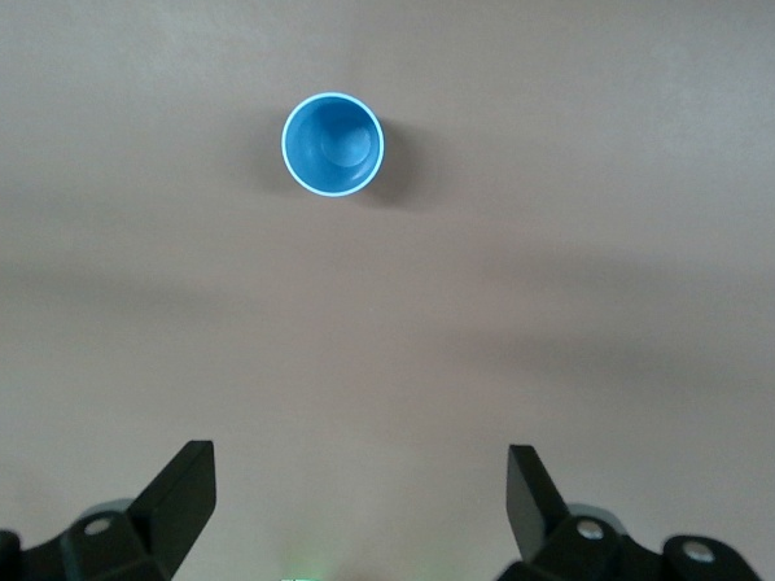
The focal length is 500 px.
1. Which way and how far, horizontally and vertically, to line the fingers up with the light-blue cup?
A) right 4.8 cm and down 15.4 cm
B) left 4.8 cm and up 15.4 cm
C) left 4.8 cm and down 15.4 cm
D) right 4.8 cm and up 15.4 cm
B
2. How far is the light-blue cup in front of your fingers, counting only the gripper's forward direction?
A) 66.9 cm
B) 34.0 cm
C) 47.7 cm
B
